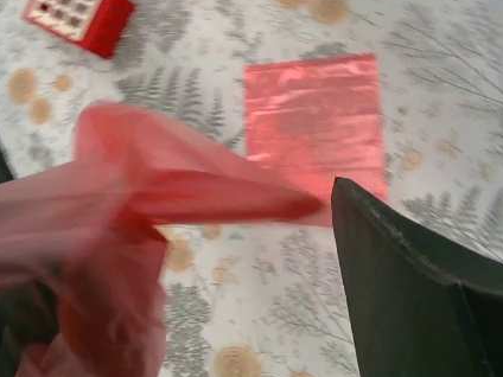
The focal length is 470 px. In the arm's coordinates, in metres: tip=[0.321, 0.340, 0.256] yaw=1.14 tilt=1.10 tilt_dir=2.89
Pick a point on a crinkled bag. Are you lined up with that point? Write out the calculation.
Crinkled bag: pixel (61, 248)
Where the gripper would land if lowered straight down: (341, 209)
Offset right in the image ≈ -0.013 m
Offset up in the image ≈ -0.016 m
Image right, in the arm's axes = (cos(yaw), sin(yaw)) = (cos(1.14), sin(1.14)) = (0.418, 0.909)
Image up, in the arm's axes = (-sin(yaw), cos(yaw)) = (-0.909, 0.418)
Move = offset right * image right + offset up * image up = -0.013 * (0.418, 0.909) + (-0.016) * (-0.909, 0.418) = (0.009, -0.019) m
Target = tip + move = (0.321, 0.340) + (0.009, -0.019) = (0.330, 0.321) m
Length of the move = sqrt(0.009^2 + (-0.019)^2) = 0.021 m
Lined up (within 0.02 m)? 0.021 >= 0.02, so no
